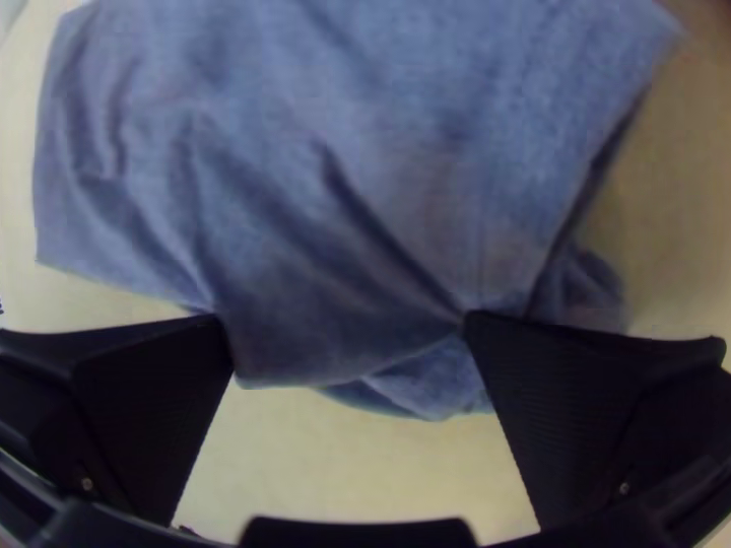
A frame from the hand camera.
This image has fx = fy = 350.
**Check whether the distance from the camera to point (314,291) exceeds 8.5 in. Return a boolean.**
False

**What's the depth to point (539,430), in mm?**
69 mm

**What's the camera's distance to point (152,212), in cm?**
11.9 cm

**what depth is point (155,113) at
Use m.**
0.110 m

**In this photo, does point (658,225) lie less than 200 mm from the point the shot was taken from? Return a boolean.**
True

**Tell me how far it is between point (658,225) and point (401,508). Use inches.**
7.6 in

